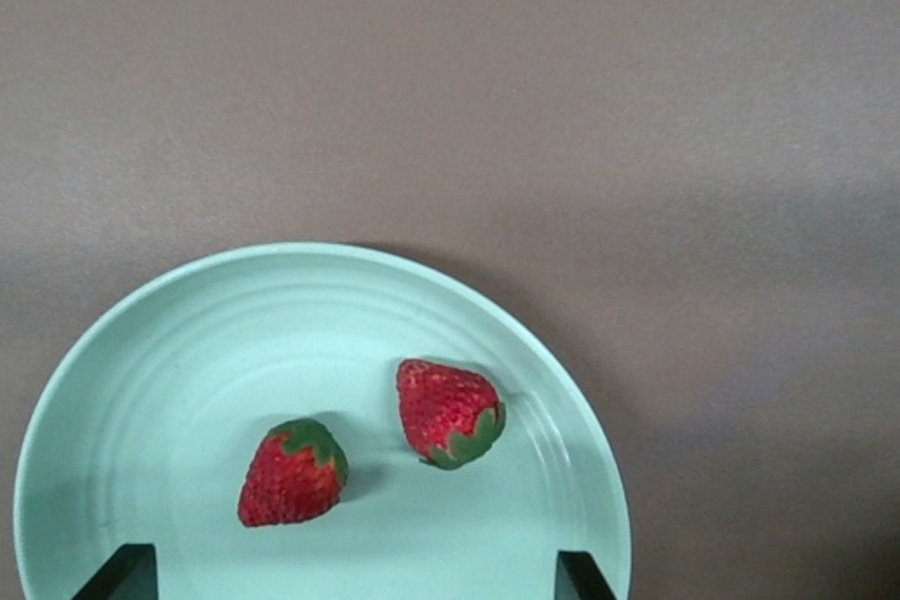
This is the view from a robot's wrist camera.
**If the goal is to get the strawberry at (299,468) farther from the photo's vertical midline, should I tap its left or right side?**
right

**To move the strawberry at (299,468) farther from the frame's centre, would a left or right pan of the camera help?**
right

